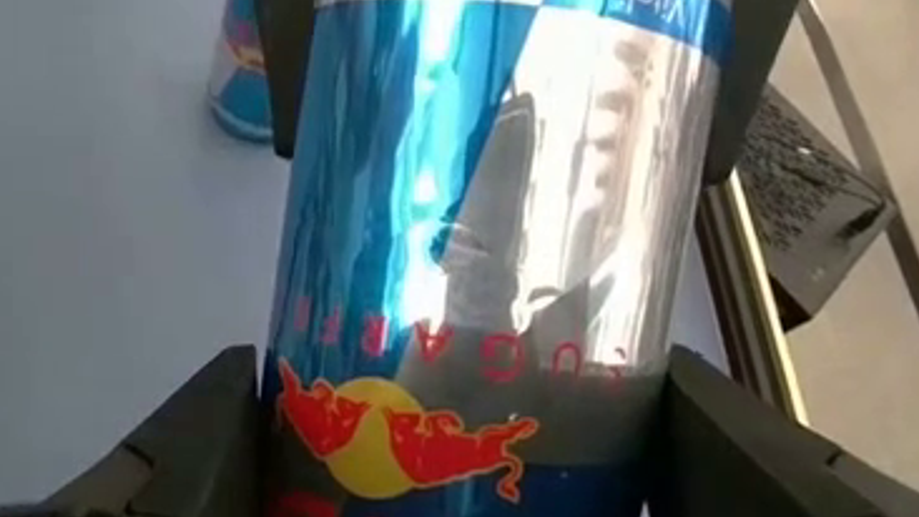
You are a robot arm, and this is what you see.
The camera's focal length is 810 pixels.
Looking down the gripper's axis, the fingertips are behind the blue can at [237, 84] by 0.29 meters.
The TCP must translate sideways to align with the blue can at [237, 84], by 0.08 meters to the left.
